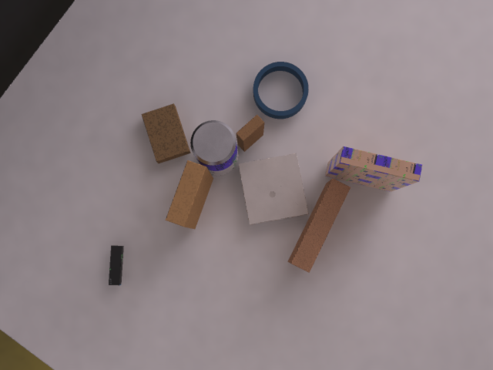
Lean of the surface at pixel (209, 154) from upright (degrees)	90
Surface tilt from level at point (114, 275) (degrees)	0
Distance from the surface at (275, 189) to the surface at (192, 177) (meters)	0.167
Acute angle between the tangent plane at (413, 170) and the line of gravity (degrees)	90
